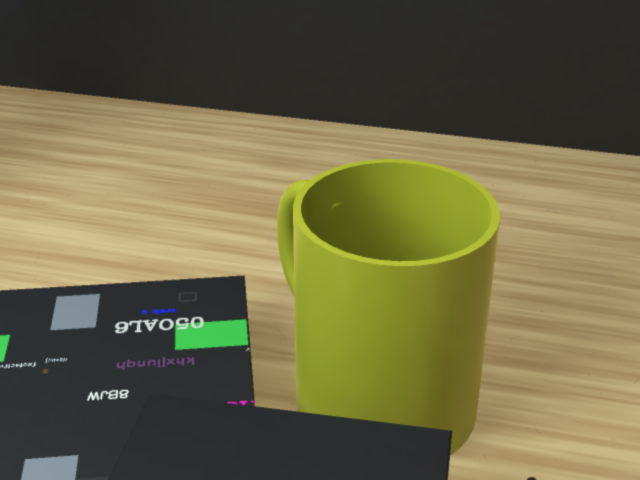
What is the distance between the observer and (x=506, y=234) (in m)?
0.544

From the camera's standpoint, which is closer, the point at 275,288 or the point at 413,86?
the point at 275,288

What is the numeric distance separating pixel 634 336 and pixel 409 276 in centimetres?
17.6

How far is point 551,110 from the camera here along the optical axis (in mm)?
620

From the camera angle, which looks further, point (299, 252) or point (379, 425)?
point (299, 252)

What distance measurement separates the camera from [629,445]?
1.336 ft

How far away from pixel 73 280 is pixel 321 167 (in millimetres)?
177

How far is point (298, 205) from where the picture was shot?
0.374 metres

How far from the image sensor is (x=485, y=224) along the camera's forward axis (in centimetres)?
38.3

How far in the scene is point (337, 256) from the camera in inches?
13.65

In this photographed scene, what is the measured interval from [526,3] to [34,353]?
35.5 centimetres

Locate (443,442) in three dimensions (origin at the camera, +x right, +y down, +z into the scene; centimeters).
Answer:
(3.8, 6.3, 30.3)

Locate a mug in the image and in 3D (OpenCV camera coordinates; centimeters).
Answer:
[384,309], at (2.3, 2.5, 35.1)

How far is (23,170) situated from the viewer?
0.605 m

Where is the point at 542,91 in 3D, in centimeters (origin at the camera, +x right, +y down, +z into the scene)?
(14.0, -9.3, 61.5)

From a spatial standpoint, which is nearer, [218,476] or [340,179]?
[218,476]

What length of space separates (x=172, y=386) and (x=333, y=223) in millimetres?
94

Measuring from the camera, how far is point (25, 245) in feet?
1.752
